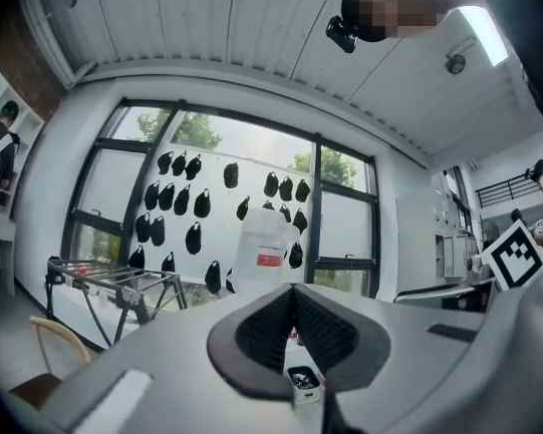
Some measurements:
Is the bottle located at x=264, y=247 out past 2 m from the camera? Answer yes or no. No
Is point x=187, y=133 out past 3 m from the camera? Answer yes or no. No
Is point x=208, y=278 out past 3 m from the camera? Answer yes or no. No
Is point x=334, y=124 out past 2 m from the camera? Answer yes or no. No
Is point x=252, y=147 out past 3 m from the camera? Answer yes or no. No
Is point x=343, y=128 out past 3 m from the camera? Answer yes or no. No
